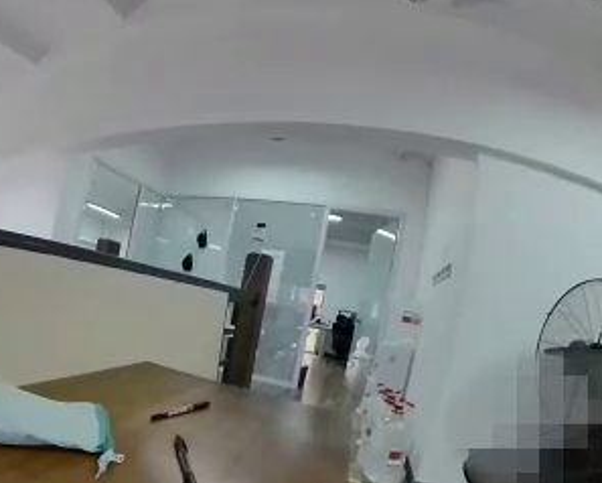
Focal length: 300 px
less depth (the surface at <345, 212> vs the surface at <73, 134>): surface at <73, 134>
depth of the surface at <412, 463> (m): 1.54
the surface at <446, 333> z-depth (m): 1.79
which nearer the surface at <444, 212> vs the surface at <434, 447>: surface at <434, 447>
